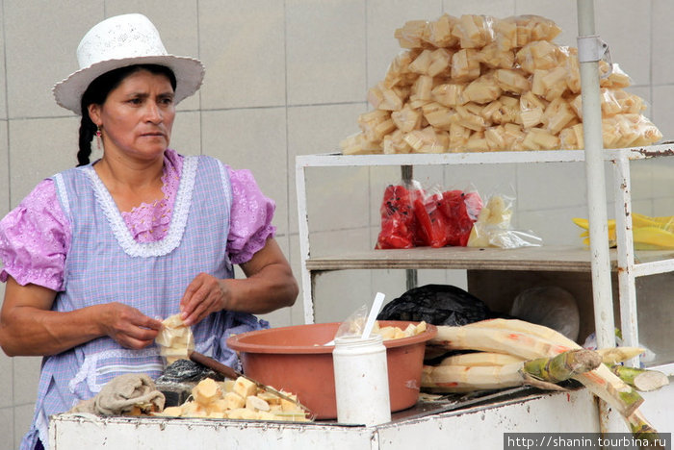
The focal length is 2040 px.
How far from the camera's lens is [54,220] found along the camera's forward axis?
4.74 metres

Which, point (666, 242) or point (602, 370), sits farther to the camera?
point (666, 242)

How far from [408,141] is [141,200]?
772 mm

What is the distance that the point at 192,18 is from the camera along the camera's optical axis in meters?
8.53

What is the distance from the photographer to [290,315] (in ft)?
30.8

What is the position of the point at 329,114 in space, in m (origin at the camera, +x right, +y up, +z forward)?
(-0.03, 0.52, 9.57)

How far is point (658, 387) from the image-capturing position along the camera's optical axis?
13.1 ft

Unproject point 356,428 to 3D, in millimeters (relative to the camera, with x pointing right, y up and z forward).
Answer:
(34, -349, 3484)

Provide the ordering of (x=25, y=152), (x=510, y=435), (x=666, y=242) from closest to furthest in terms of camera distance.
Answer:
1. (x=510, y=435)
2. (x=666, y=242)
3. (x=25, y=152)

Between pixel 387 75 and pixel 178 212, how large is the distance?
0.91 metres

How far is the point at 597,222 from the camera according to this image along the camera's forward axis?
4395 millimetres

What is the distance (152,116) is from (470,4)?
19.5ft

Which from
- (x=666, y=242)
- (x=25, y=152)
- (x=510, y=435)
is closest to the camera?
(x=510, y=435)

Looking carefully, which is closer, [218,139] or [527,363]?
[527,363]

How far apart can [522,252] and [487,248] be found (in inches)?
10.1

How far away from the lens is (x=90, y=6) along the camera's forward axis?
795 centimetres

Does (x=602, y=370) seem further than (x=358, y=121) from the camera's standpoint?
No

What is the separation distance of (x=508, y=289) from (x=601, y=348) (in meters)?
1.40

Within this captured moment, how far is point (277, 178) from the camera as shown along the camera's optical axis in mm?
9242

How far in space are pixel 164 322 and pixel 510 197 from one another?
1501 millimetres

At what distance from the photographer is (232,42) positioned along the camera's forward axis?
8.83 m

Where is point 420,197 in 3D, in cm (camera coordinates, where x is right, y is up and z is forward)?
(24, 8, 588)

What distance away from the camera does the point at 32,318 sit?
15.3 feet
